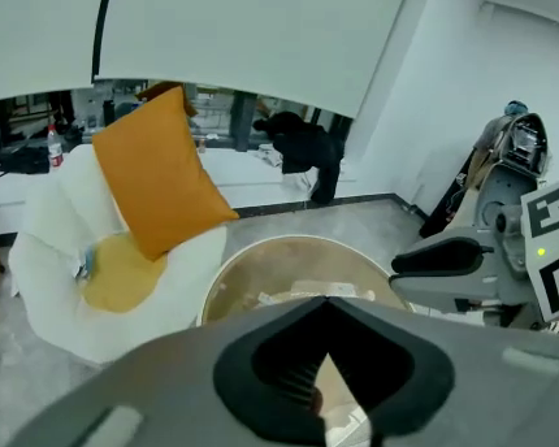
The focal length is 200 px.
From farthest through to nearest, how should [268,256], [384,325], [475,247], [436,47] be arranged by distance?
1. [436,47]
2. [268,256]
3. [475,247]
4. [384,325]

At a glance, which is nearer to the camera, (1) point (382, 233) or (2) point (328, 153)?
(2) point (328, 153)

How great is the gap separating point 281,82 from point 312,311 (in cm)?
126.3

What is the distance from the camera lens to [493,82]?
85.1cm

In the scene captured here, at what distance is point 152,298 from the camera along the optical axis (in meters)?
0.662

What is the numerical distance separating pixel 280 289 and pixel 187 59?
1137 mm

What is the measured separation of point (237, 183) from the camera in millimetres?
1166

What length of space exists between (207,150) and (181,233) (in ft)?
2.341

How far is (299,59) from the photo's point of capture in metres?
0.928

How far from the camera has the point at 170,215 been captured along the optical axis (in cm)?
66.1

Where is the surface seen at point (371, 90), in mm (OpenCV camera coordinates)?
(686, -1055, 1212)

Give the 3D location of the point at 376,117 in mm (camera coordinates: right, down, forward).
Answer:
(726, -823, 1250)

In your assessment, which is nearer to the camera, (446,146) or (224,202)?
(224,202)

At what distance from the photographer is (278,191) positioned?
4.427 feet

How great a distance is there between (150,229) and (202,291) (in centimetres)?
28.3

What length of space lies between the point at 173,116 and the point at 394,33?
5.284ft

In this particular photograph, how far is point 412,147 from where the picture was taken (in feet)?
5.319

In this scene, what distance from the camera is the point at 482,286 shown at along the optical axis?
10.0 centimetres

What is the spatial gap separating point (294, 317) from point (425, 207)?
2.412 meters

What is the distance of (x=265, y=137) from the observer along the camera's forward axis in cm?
148.4

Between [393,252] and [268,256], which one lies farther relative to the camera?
[393,252]

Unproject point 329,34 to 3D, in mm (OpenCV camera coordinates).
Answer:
(246, -1157, 852)

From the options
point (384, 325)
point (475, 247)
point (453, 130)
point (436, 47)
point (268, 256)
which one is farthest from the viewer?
point (453, 130)
